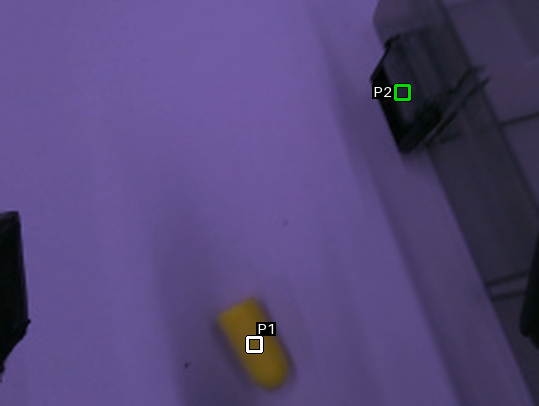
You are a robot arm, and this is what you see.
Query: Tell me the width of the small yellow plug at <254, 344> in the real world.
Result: 13 mm
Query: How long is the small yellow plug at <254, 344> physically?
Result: 25 mm
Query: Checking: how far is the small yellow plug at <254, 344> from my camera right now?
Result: 136 mm
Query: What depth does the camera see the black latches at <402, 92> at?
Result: 141 mm
